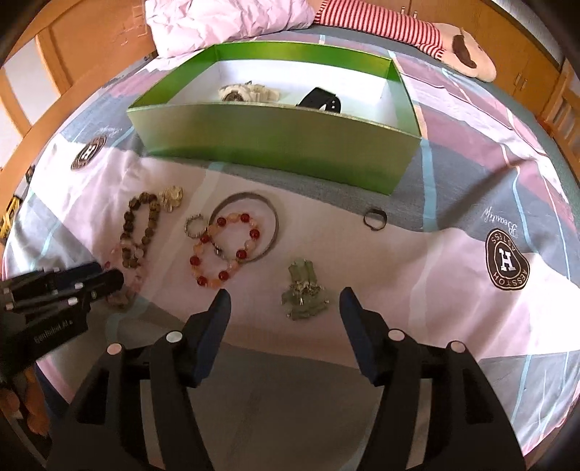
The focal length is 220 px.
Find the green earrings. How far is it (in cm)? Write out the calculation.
Pixel: (302, 290)
Edges: (289, 265), (311, 317)
Size in the image = sqrt((311 - 289)**2 + (317 - 265)**2) = 56 px
True size ~ 4.0 cm
Distance from the camera = focal length * true size / size in the image = 220 * 4.0 / 56 = 15.7 cm
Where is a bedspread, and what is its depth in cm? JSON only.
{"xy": [416, 290], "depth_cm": 15.2}
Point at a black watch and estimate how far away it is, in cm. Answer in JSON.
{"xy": [321, 99], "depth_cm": 16.7}
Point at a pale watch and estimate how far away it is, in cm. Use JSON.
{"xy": [246, 92], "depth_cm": 21.6}
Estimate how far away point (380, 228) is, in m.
0.175
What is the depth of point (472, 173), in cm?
21.2
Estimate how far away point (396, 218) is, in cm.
18.0
